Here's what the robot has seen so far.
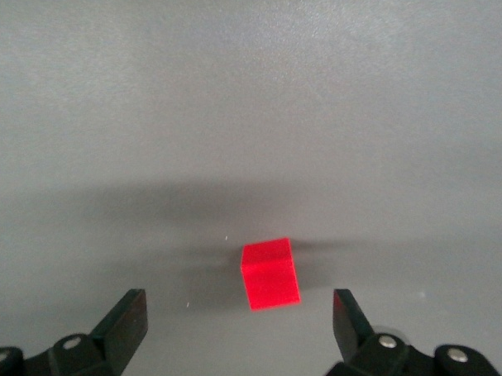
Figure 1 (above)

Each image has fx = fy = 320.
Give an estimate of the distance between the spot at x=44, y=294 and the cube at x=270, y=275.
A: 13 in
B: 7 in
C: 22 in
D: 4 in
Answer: B
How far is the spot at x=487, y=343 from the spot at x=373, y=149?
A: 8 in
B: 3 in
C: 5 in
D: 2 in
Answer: A
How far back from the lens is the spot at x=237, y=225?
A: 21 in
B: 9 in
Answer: B
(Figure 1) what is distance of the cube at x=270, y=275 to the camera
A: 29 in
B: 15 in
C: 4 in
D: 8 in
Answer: D
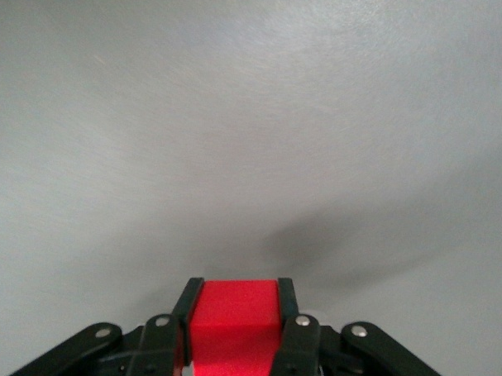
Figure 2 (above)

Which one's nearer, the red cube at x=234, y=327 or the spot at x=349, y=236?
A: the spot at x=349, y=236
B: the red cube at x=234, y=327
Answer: B
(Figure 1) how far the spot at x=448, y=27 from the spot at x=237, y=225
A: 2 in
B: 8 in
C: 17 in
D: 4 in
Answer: B
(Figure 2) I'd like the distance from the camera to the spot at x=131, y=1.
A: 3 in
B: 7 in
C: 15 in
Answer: B
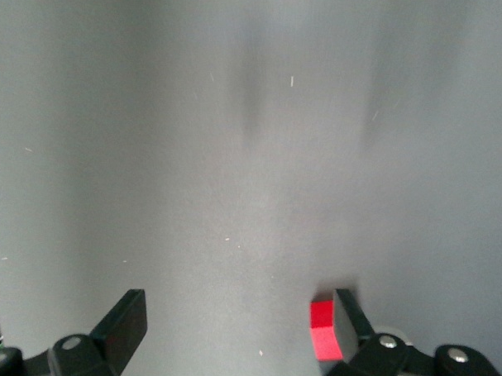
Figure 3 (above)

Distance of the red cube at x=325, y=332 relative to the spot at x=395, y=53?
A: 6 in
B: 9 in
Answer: B
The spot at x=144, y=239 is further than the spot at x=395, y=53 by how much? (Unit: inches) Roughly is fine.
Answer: 3 in
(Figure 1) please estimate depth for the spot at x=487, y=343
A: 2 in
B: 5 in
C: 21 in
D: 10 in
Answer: D
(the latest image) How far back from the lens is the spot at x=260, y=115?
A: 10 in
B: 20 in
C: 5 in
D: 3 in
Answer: A
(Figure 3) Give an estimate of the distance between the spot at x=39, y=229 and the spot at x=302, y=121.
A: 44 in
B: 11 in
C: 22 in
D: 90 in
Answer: B
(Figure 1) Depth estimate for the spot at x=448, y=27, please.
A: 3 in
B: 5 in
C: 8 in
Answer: C
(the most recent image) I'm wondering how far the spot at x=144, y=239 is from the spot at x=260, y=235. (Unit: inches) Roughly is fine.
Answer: 4 in
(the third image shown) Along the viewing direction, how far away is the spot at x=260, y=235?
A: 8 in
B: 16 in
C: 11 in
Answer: C
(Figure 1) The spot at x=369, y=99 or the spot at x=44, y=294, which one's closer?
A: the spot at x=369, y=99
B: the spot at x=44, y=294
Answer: A
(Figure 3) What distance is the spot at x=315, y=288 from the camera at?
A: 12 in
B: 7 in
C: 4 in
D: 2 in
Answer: A
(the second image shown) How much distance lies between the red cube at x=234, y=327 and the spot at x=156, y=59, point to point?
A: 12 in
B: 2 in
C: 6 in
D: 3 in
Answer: C
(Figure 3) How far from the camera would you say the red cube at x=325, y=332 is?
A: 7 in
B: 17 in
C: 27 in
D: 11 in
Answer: D
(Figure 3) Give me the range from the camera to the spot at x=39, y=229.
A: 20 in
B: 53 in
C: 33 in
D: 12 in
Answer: D
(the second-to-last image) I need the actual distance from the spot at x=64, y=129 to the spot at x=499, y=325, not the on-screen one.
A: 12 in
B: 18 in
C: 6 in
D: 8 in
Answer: A
